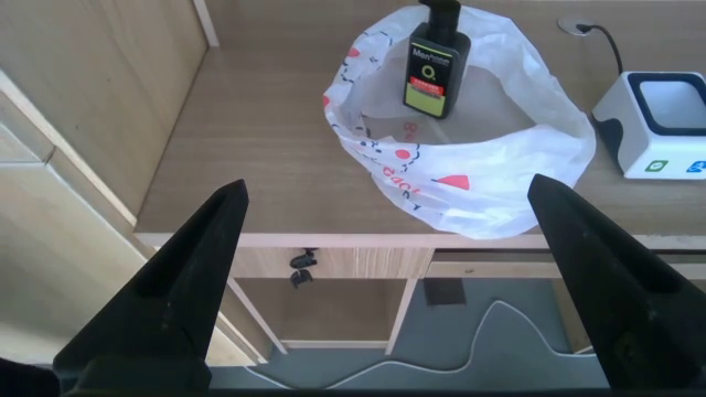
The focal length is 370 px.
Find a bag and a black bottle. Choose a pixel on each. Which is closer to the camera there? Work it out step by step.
Bag: pixel (452, 165), depth ≈ 27.7 cm
Black bottle: pixel (439, 45), depth ≈ 39.0 cm
Compare the depths: 27.7 < 39.0
Closer to the camera: bag
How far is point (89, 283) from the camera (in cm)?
47.7
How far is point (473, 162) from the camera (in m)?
0.28
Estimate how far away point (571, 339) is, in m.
1.00
